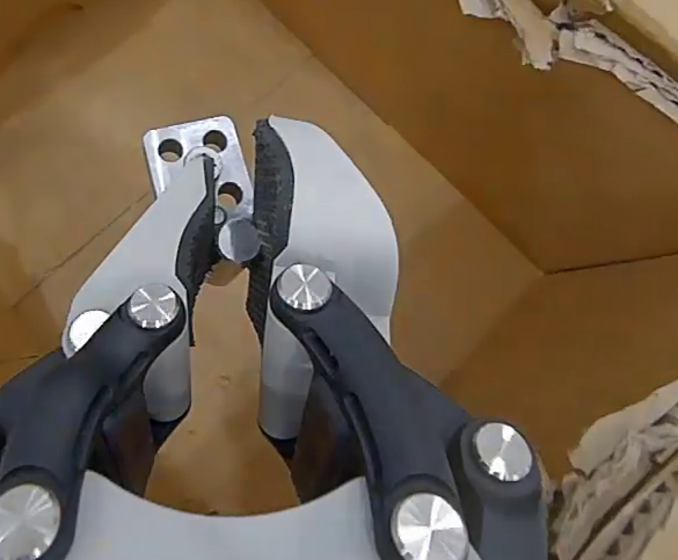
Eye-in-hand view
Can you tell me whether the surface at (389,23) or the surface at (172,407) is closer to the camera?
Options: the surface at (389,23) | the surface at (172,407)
the surface at (172,407)
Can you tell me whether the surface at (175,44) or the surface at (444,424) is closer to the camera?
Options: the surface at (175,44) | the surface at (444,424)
the surface at (444,424)
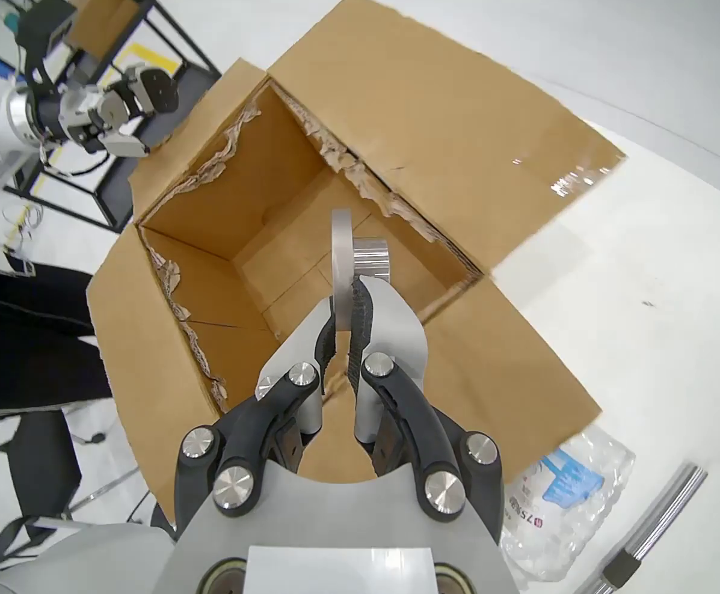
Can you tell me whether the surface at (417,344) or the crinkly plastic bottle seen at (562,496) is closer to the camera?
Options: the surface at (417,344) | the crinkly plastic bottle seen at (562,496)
the surface at (417,344)
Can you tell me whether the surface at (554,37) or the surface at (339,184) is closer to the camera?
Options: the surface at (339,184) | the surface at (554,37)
the surface at (339,184)
